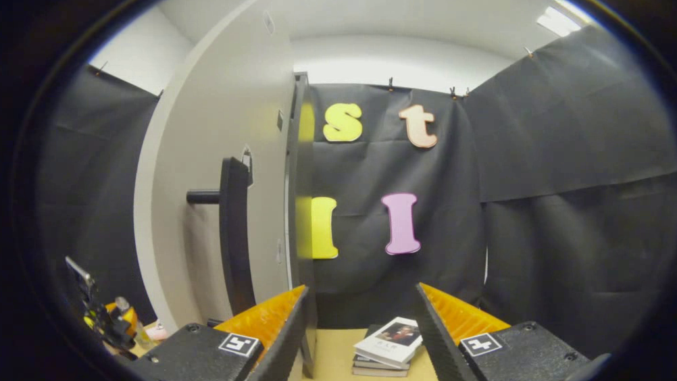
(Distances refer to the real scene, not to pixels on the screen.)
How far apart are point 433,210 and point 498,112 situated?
667 millimetres

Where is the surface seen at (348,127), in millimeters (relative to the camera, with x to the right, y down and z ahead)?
(48, -369, 1067)

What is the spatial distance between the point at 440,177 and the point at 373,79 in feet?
2.665

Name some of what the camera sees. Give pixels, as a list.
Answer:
- dark bar handle (233, 234)

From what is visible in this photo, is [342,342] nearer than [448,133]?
Yes

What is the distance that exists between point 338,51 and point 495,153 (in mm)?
1252

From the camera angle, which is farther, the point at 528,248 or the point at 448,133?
the point at 448,133

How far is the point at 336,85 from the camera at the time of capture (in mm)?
1154

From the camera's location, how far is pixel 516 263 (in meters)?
0.632

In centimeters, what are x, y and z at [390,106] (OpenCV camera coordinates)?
(28.6, -55.0, 112.3)

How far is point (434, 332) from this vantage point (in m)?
0.081

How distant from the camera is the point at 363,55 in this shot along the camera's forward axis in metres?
1.219

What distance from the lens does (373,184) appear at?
3.262 ft

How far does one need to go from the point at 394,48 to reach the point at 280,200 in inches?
56.96

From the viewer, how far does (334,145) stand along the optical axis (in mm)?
1048

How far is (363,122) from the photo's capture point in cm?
108.4

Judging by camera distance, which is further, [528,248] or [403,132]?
[403,132]

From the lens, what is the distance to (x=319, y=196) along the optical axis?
1.005 m
